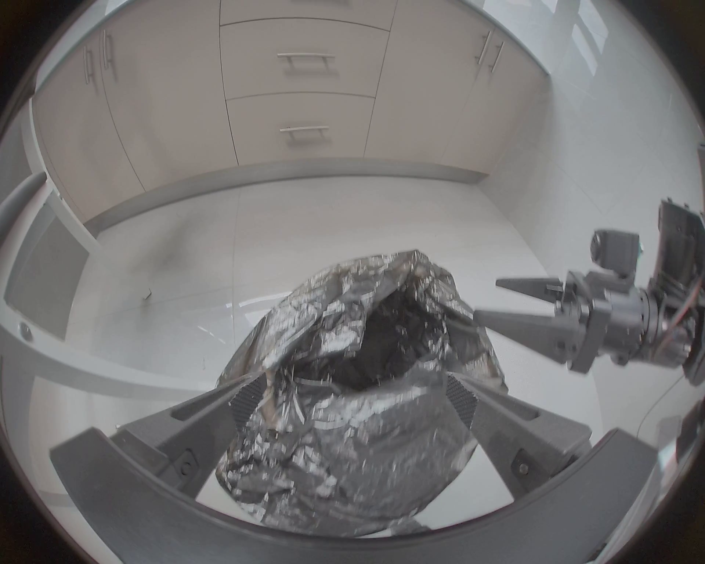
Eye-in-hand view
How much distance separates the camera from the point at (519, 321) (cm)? 9.5 cm.
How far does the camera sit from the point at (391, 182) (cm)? 78.2 cm.
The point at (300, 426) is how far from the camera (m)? 0.127 m.
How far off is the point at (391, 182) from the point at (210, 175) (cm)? 73.9 cm.
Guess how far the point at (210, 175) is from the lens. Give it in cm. 53.4 cm.
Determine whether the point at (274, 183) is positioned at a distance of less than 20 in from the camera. No.
